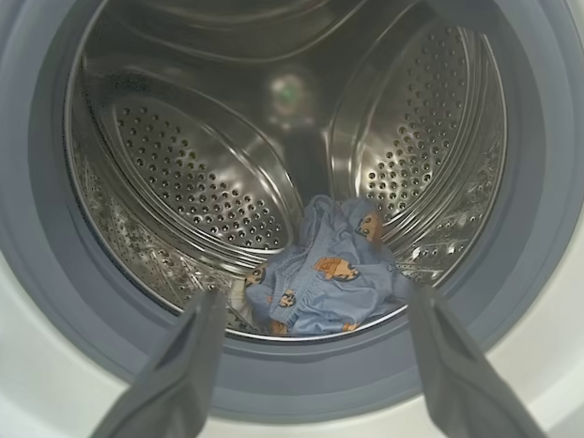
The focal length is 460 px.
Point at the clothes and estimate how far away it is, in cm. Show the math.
Pixel: (324, 280)
Edge pixels: (244, 300), (381, 243)
Size in pixels = √((381 − 244)² + (300 − 243)²) = 148 px
Physical size ≈ 14.8 cm
Depth = focal length × physical size ÷ size in pixels = 460 × 14.8 ÷ 148 = 46.0 cm
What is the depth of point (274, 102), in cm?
55.3
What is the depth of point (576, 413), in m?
0.31
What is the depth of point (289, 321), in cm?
41.5
